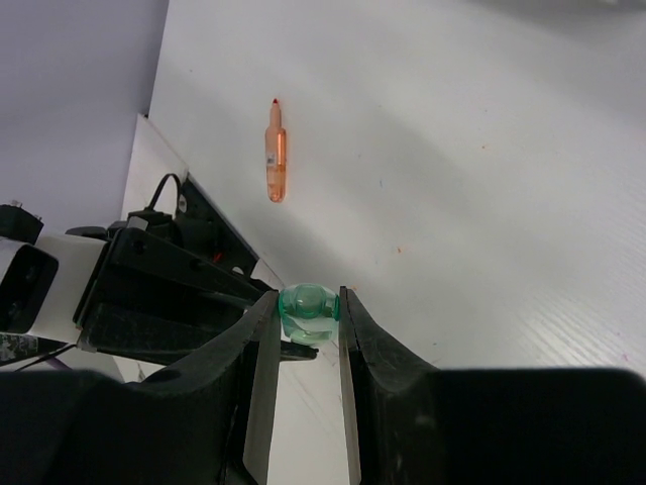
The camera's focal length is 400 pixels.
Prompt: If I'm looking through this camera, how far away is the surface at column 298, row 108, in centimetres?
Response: 43.8 cm

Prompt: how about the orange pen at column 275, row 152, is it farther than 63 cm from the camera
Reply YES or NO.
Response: NO

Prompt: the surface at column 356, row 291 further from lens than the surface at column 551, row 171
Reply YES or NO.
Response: YES

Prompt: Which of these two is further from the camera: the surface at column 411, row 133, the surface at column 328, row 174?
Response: the surface at column 328, row 174

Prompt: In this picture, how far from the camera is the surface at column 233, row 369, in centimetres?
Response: 7.7 cm

